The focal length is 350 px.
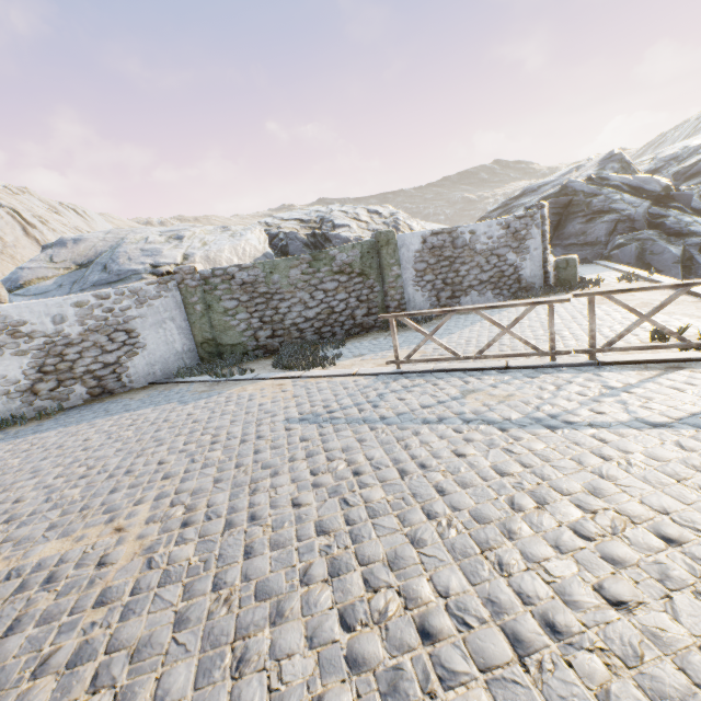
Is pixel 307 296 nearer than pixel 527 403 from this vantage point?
No

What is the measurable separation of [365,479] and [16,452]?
24.6ft

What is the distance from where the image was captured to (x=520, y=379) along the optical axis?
6020mm

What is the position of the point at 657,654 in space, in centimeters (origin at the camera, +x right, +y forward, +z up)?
(176, 201, -174)

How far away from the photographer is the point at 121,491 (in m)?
4.86

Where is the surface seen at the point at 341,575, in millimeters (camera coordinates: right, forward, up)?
(-77, 2900, -1863)

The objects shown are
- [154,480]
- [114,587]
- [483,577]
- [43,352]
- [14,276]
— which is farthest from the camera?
[14,276]

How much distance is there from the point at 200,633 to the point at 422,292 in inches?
436

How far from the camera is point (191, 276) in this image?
34.4 ft

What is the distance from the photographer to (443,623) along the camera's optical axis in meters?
2.38

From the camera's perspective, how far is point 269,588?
2.90 meters

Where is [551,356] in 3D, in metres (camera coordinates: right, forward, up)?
(3.64, 6.35, -0.11)

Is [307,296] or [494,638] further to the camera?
[307,296]

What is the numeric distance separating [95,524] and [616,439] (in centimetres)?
617

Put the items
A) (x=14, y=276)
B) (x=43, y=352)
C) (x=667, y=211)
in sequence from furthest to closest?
(x=667, y=211), (x=14, y=276), (x=43, y=352)

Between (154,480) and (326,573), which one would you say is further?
(154,480)

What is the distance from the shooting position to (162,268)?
1128 centimetres

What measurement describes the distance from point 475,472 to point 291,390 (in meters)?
4.67

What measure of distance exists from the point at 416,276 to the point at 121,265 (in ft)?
32.9

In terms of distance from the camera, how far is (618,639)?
6.94 feet

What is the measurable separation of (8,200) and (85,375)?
3993 cm

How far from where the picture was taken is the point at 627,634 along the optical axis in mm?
2129

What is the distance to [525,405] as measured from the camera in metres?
5.10
